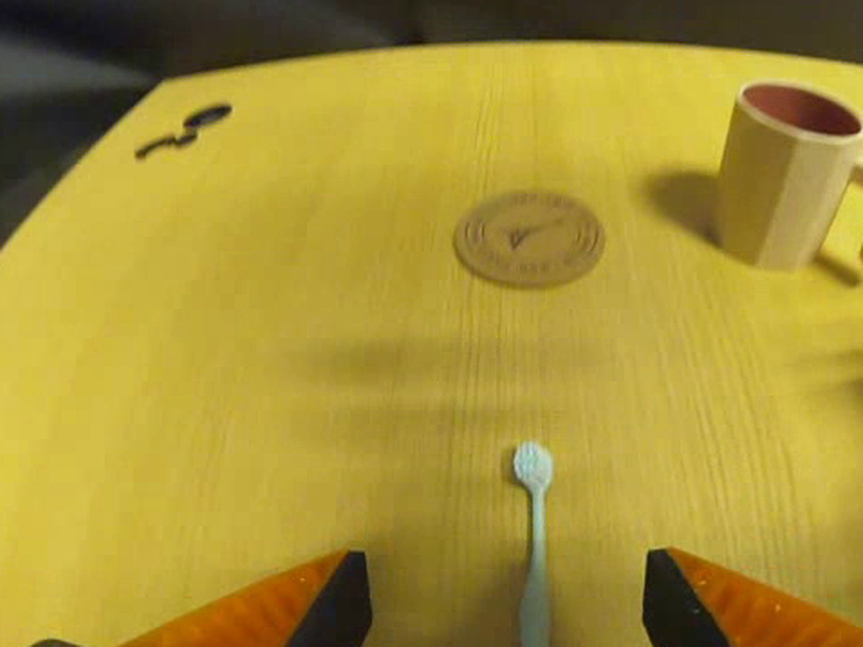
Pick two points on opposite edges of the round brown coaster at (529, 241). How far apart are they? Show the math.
Physical span ≈ 9.4 cm
Edge pixels: (454, 240), (603, 240)
Span in the image = 603 − 454 = 149 px
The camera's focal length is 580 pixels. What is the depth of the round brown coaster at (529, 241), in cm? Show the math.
Depth = focal length × physical span / span in the image = 580 × 9.4 / 149 = 36.6 cm
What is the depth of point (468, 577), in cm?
21.0
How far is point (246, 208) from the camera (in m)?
0.393
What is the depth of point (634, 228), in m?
0.365
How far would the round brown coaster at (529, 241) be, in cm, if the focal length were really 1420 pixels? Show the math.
Depth = focal length × physical span / span in the image = 1420 × 9.4 / 149 = 89.6 cm
